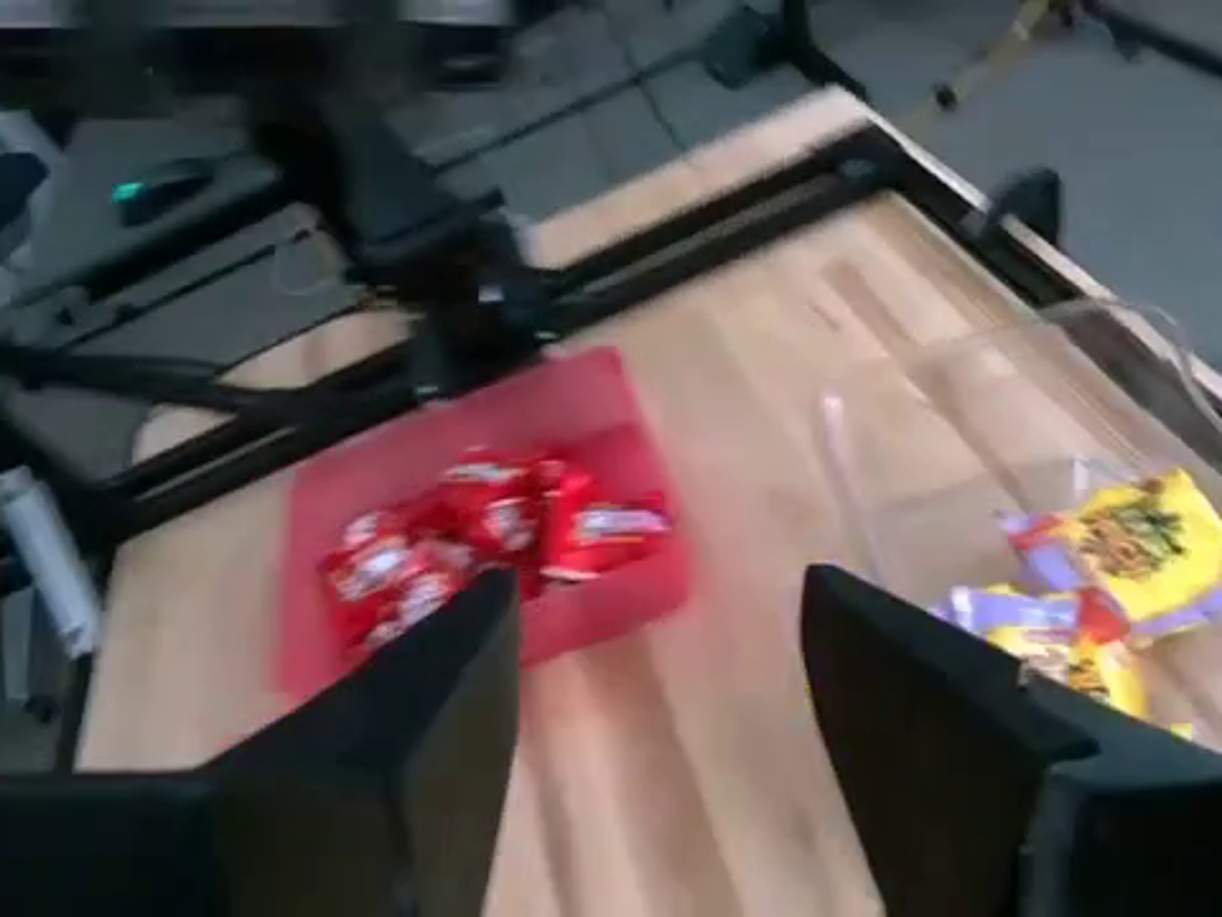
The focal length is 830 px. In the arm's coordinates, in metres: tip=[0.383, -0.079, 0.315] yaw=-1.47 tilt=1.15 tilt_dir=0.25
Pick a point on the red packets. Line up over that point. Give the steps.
Red packets: at (492, 533)
Spot straight below the gripper: below the picture
Gap right in the picture ≈ -0.176 m
Gap up in the picture ≈ 0.263 m
Picture right, in the arm's axes = (cos(yaw), sin(yaw)) = (cos(-1.47), sin(-1.47)) = (0.101, -0.995)
Picture up, in the arm's axes = (-sin(yaw), cos(yaw)) = (0.995, 0.101)
Move = gap right * picture right + gap up * picture up = -0.176 * (0.101, -0.995) + 0.263 * (0.995, 0.101) = (0.244, 0.202) m
Goal = tip + move = (0.383, -0.079) + (0.244, 0.202) = (0.627, 0.123) m
Length of the move = sqrt(0.244^2 + 0.202^2) = 0.317 m
Lined up before the move (within 0.02 m)? 0.317 >= 0.02, so no
